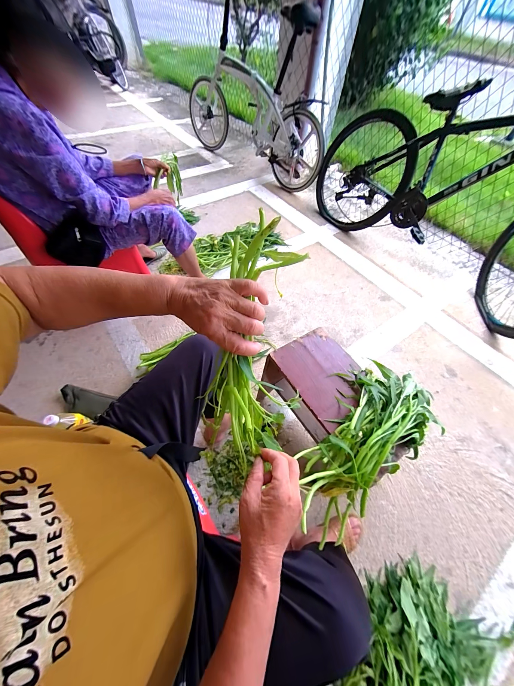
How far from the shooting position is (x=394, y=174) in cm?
148.4

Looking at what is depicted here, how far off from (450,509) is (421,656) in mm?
378

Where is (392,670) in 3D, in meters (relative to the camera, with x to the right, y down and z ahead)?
(0.311, 0.751, 0.539)

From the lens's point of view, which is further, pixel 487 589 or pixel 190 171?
pixel 190 171

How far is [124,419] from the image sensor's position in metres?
0.455

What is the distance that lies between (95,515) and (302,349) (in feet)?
1.853

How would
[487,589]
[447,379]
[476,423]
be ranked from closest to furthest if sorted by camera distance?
[487,589] → [476,423] → [447,379]

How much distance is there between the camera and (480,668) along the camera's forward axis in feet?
1.888

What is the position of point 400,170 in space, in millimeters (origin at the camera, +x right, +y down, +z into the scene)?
(890, -1071, 1458)

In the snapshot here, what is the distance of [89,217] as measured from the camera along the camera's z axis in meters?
0.777

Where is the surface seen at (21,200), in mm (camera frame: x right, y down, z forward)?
(-718, -432, 716)

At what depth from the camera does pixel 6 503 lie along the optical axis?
17.6 cm

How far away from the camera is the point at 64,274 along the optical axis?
11.39 inches

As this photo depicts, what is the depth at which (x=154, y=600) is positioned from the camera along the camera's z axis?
0.220 m

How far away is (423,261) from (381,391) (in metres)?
1.318

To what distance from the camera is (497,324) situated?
1.152 m

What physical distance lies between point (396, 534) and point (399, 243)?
1.562 metres

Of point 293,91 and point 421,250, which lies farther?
point 293,91

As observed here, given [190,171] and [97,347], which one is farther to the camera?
[190,171]

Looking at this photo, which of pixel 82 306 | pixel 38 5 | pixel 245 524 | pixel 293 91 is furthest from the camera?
pixel 293 91

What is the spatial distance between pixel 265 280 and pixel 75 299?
1115mm

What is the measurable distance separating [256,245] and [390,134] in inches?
76.94

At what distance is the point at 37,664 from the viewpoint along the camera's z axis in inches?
5.70
